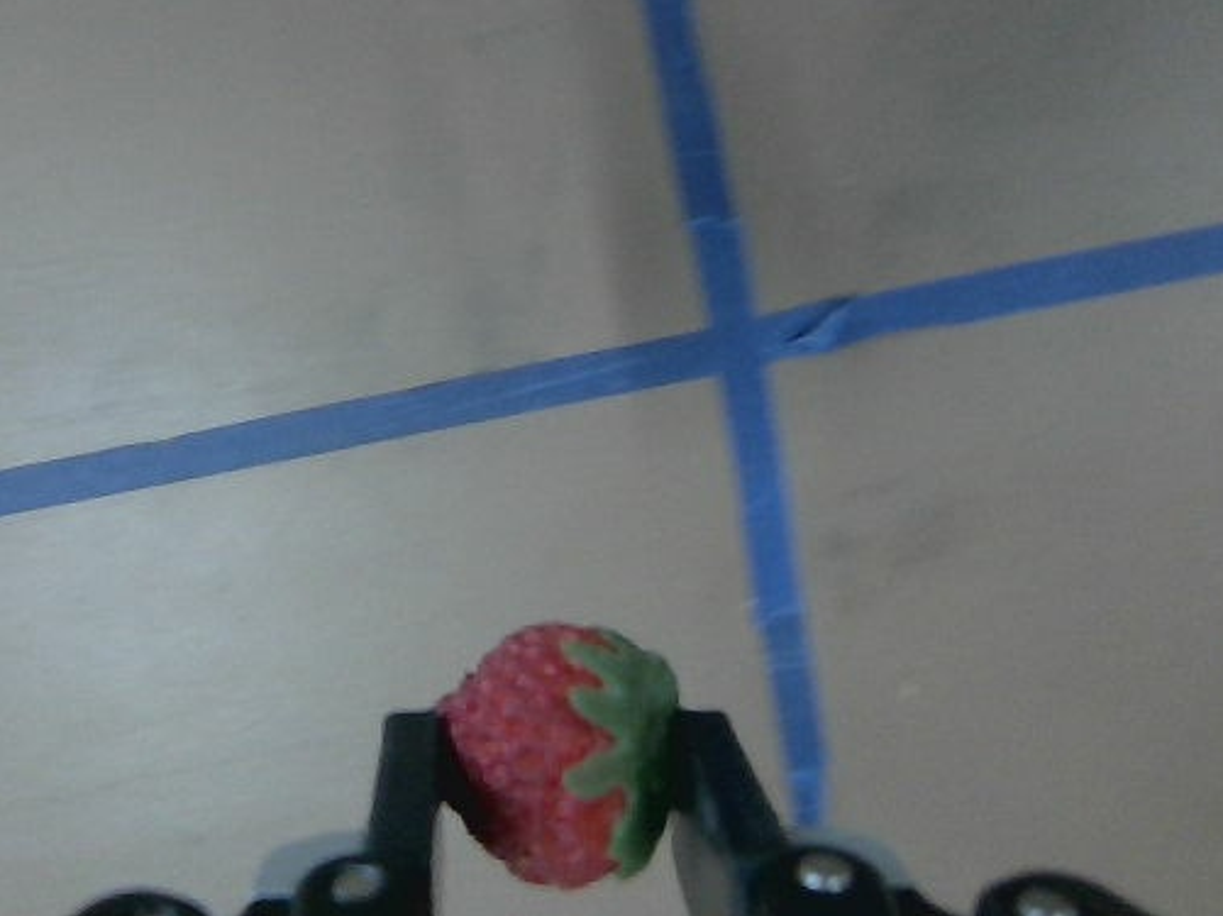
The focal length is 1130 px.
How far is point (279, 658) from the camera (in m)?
0.25
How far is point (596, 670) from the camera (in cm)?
14.3
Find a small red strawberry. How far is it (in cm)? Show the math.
Pixel: (560, 719)
Edge pixels: (542, 881), (566, 626)
Span in pixels = sqrt((566 - 542)^2 + (881 - 626)^2) = 256 px
True span: about 3.1 cm
Distance = focal length * true span / span in pixels = 1130 * 3.1 / 256 = 13.7 cm
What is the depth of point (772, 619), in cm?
24.4
